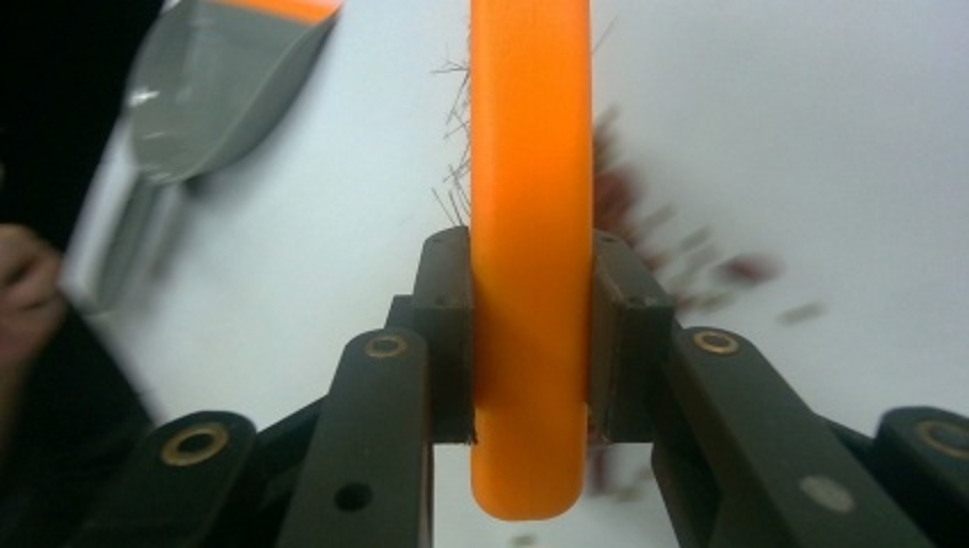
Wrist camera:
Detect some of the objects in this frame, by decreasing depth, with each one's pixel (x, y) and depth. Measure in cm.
1. gray dustpan: [211, 78]; 37.1 cm
2. brown debris piece: [700, 236]; 17.2 cm
3. brown debris piece: [707, 254]; 17.0 cm
4. brown debris piece: [711, 302]; 16.7 cm
5. brown debris piece: [750, 268]; 16.2 cm
6. brown debris piece: [801, 313]; 15.3 cm

